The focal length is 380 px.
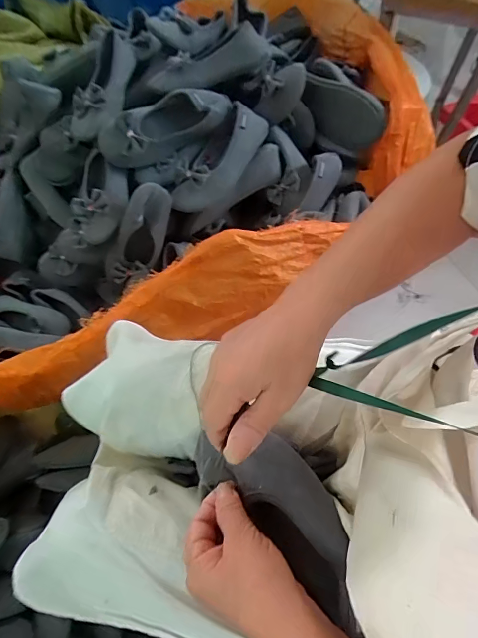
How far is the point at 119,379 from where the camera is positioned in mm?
397

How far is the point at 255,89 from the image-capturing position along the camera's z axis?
0.774 m

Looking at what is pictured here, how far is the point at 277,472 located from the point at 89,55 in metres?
0.946

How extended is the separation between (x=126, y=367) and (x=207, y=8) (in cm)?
141.9

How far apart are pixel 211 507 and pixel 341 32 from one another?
1.070 meters

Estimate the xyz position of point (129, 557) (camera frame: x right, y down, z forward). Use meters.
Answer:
(-0.101, 0.219, 0.352)

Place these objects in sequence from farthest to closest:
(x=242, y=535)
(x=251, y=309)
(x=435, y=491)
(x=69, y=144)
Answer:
(x=69, y=144) → (x=251, y=309) → (x=242, y=535) → (x=435, y=491)

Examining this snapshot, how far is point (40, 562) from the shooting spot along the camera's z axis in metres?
0.369

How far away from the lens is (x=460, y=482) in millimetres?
220

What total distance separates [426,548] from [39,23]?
1687 millimetres

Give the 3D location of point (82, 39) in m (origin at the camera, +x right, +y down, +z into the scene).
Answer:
(-0.502, -0.893, 1.226)

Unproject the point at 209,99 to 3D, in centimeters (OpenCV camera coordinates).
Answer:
(-5.4, -40.9, 71.4)

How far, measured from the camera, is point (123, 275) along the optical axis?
0.772 metres

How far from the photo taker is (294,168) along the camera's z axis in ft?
2.463

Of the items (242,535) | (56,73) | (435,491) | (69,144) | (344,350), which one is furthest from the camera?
(56,73)

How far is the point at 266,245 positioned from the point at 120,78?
47.1 cm

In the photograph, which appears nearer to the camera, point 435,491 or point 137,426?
point 435,491

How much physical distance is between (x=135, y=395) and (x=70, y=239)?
518mm

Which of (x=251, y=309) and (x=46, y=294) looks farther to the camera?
(x=46, y=294)

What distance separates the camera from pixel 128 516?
372mm

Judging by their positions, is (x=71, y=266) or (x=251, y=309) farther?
(x=71, y=266)

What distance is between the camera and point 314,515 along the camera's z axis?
32.8 centimetres

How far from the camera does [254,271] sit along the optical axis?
63.6 cm
